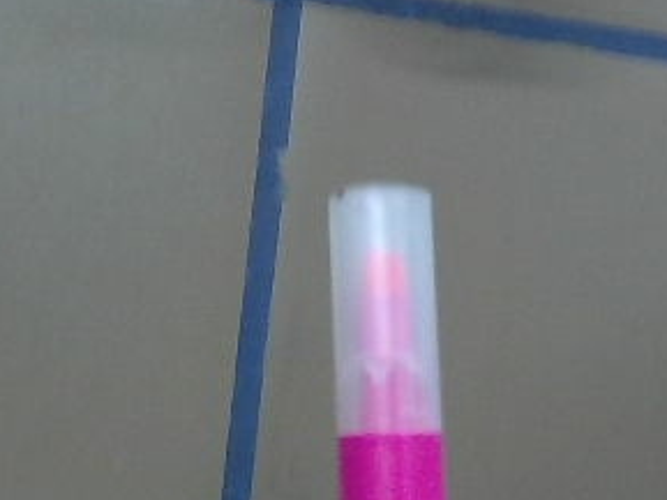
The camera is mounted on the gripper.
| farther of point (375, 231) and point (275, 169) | point (275, 169) |
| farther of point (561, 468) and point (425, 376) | point (561, 468) |
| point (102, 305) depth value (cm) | 35.8 |
